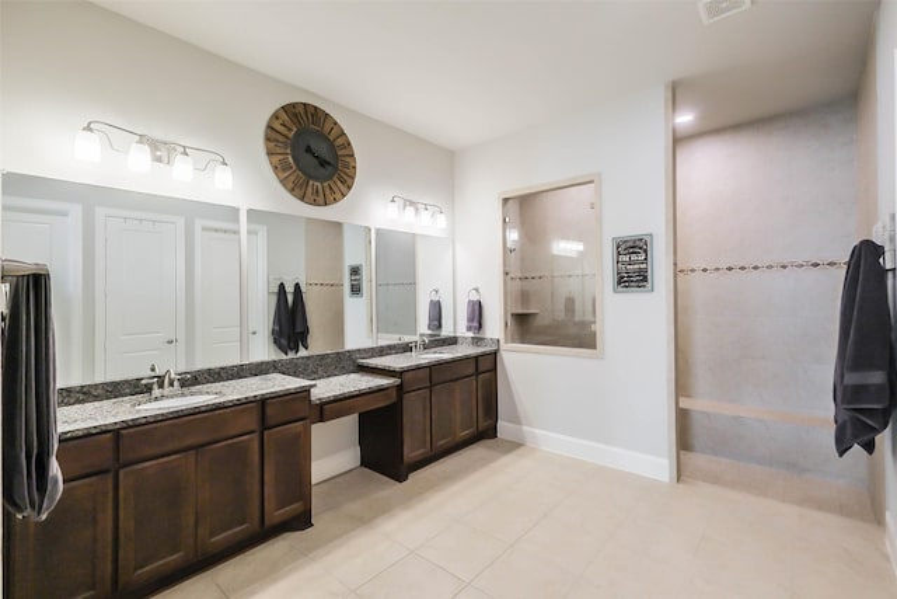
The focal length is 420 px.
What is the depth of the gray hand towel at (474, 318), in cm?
407.4
